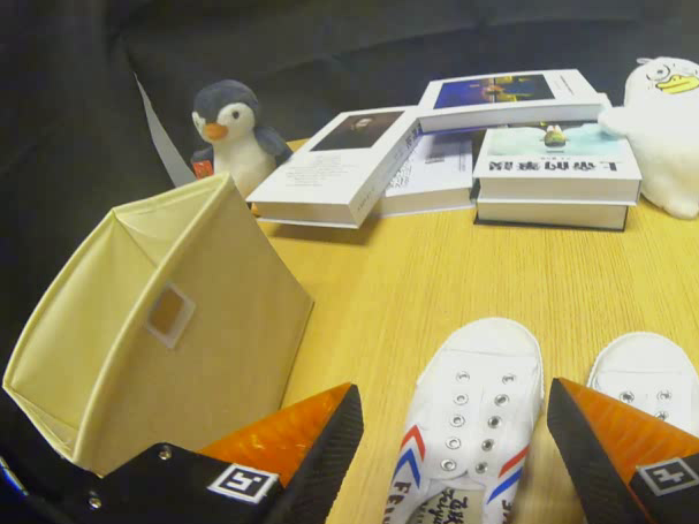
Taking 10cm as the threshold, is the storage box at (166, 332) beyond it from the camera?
yes
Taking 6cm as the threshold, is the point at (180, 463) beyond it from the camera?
yes
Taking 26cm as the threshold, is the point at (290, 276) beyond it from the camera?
yes
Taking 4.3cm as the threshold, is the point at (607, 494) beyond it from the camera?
yes
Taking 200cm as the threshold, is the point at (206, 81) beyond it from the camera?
no
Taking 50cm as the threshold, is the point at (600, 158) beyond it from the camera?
no
